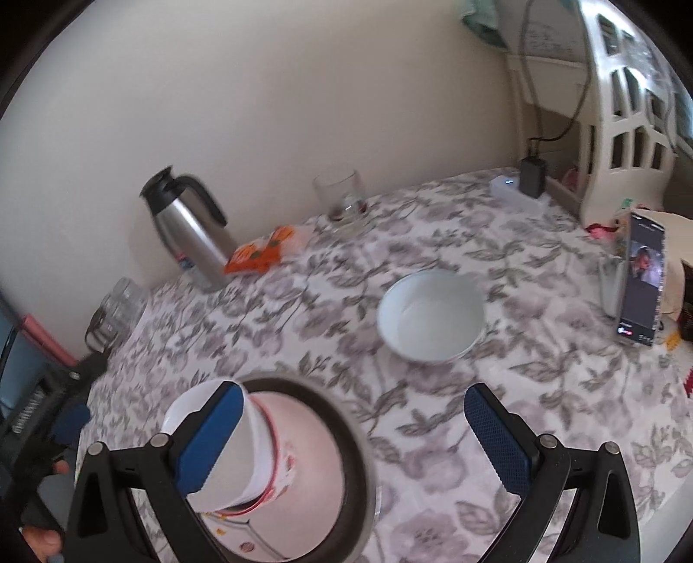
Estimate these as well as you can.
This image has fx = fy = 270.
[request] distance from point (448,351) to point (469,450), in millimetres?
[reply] Roughly 108 millimetres.
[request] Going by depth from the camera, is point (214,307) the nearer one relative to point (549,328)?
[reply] Nope.
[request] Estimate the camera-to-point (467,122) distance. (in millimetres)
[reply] Roughly 447 millimetres.
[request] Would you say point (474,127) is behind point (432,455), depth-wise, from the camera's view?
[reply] Yep.
